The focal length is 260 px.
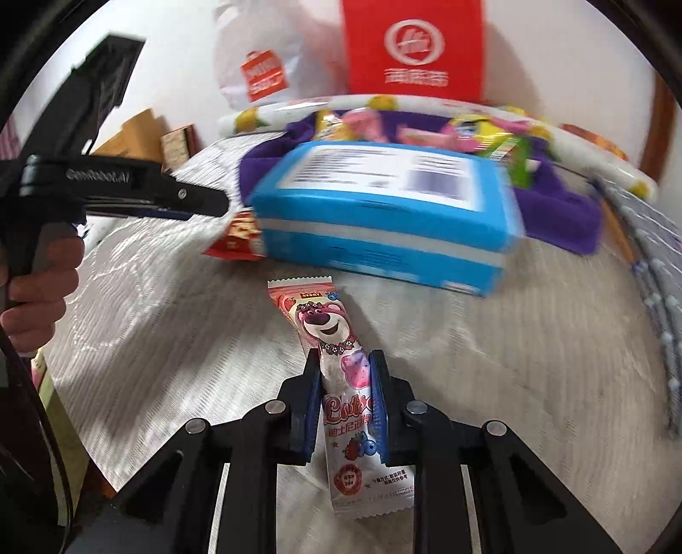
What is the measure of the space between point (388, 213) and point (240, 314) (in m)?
0.111

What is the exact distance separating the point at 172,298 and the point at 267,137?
361 mm

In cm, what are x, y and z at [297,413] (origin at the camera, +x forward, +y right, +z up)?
(7.5, -1.5, -3.9)

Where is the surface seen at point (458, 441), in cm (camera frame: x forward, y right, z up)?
(6.2, 3.3, -4.4)

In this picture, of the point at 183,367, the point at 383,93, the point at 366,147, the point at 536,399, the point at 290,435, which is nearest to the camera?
the point at 290,435

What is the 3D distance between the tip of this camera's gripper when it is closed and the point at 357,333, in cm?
2.1

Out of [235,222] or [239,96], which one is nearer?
[235,222]

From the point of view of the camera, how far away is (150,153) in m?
0.623

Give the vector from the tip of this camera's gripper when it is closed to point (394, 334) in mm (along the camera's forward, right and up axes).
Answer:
(14, 26, 12)

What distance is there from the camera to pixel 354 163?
0.153 m

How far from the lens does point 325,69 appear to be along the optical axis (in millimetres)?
341

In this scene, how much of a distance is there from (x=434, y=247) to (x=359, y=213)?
0.147 feet

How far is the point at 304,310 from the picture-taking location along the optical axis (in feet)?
0.425

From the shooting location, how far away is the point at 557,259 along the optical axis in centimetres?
16.8

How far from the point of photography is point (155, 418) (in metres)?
0.117

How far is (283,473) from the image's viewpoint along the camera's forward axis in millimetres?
102

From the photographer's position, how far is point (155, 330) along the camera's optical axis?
0.159 metres

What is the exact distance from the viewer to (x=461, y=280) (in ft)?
0.484

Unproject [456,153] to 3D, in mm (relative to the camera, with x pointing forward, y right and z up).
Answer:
(158, 78, 98)

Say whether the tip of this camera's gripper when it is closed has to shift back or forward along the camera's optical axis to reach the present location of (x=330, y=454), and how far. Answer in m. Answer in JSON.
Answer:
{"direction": "back", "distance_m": 0.047}

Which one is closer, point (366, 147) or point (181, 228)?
point (366, 147)

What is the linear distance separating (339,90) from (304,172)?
0.372 meters

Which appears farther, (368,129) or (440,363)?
(368,129)

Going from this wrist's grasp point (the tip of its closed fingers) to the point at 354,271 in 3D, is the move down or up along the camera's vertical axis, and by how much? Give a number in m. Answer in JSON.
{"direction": "up", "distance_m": 0.049}

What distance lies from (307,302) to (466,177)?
0.118 m

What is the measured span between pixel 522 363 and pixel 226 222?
269 mm

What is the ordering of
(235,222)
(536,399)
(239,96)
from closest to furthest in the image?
(536,399)
(235,222)
(239,96)
